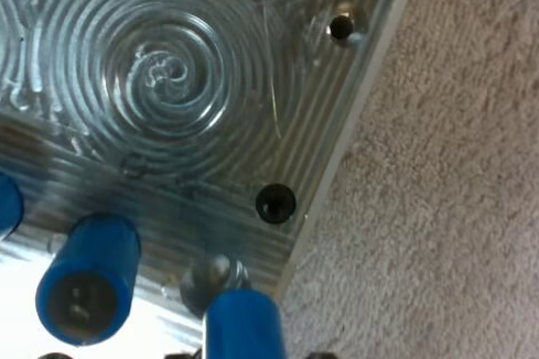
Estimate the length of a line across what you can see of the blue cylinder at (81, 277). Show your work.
Actual size: about 1.7 cm
Opposite edges: (46, 271), (134, 287)
Size in the image = sqrt((134 - 46)^2 + (287 - 271)^2) = 89 px
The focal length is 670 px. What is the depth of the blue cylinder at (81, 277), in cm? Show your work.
Distance = focal length * actual size / size in the image = 670 * 1.7 / 89 = 12.8 cm
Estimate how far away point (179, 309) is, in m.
0.18
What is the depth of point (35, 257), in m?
0.17
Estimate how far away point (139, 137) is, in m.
0.17
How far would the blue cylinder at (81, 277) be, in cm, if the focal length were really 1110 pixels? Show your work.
Distance = focal length * actual size / size in the image = 1110 * 1.7 / 89 = 21.2 cm
